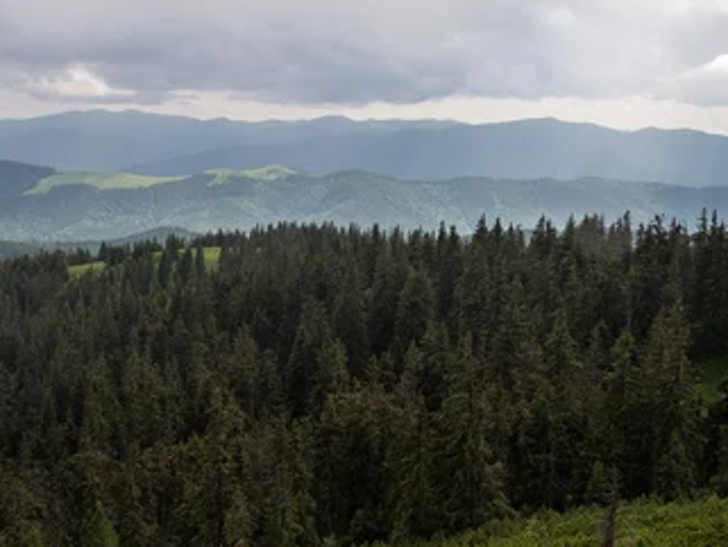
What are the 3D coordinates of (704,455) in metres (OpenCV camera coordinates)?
(29.34, 15.74, 64.40)

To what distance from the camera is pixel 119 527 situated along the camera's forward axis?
7011 cm

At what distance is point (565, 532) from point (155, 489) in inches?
1739

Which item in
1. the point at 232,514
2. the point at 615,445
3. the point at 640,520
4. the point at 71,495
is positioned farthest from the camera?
the point at 71,495

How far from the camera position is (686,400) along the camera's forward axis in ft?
195

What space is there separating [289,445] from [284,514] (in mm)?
12477

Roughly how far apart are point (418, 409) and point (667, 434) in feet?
65.2

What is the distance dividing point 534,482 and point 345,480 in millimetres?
17117

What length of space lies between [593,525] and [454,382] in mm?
24794

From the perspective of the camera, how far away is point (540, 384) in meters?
68.5

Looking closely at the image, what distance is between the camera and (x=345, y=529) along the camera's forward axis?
6746 centimetres

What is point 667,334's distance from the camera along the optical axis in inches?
2672

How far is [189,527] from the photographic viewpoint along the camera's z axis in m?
65.3

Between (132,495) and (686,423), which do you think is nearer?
(686,423)

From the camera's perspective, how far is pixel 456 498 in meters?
55.2

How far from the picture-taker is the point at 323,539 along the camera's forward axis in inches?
2489

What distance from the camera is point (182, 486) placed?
70.8 m

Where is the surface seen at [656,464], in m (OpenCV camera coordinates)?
(22.63, 14.83, 57.99)

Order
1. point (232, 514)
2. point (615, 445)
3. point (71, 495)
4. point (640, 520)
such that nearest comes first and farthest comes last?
point (640, 520) < point (232, 514) < point (615, 445) < point (71, 495)

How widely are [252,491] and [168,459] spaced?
19041 mm

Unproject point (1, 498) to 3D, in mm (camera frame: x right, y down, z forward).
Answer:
(-33292, 20937, 73486)

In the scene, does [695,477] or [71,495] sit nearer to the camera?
[695,477]
